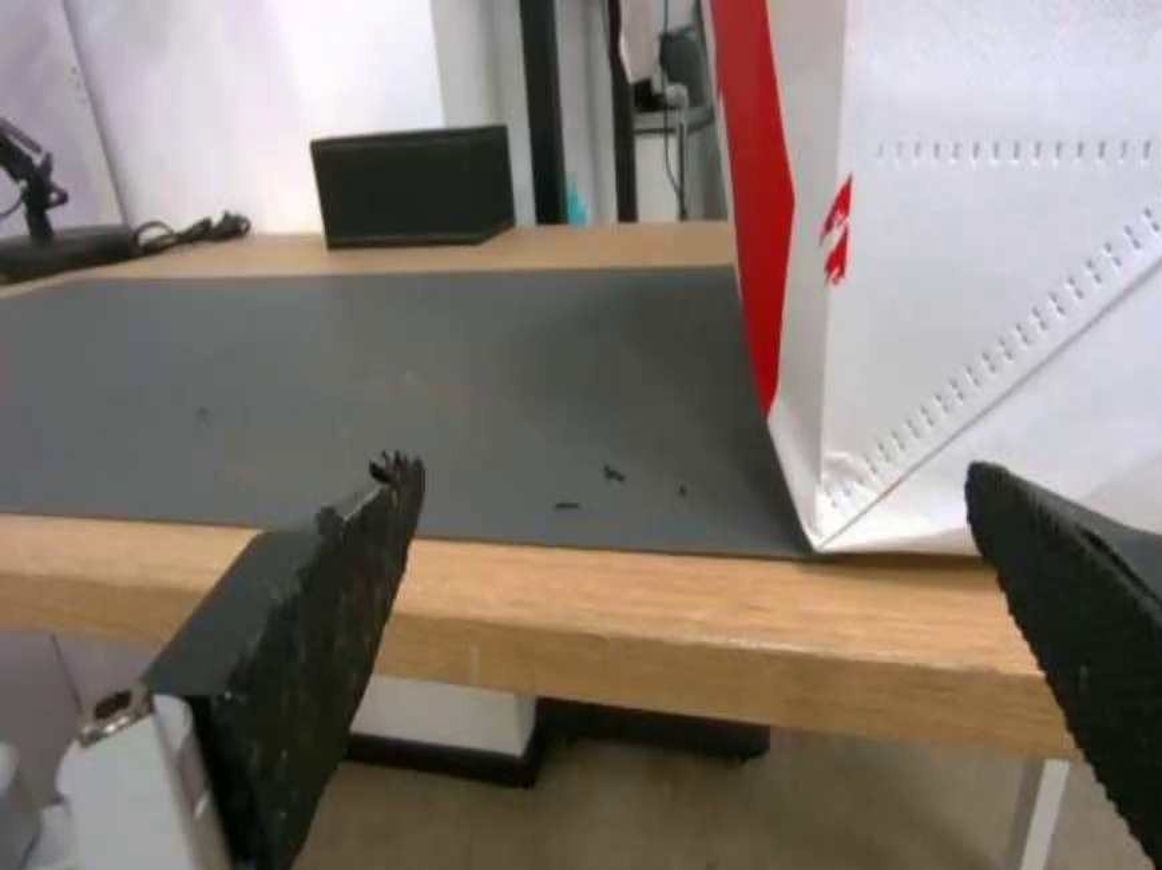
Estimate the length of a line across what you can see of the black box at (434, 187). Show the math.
True size ≈ 22.8 cm
Endpoints: (320, 197), (511, 181)
Apparent size = √((511 - 320)² + (197 - 181)²) = 192 px
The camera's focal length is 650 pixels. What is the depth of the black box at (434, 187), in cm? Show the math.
Distance from the camera = focal length × true size / apparent size = 650 × 22.8 / 192 = 77.2 cm
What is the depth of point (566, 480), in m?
0.312
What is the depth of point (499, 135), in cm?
81.0
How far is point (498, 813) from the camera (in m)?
1.213
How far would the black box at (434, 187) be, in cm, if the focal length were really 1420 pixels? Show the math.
Distance from the camera = focal length × true size / apparent size = 1420 × 22.8 / 192 = 168.6 cm
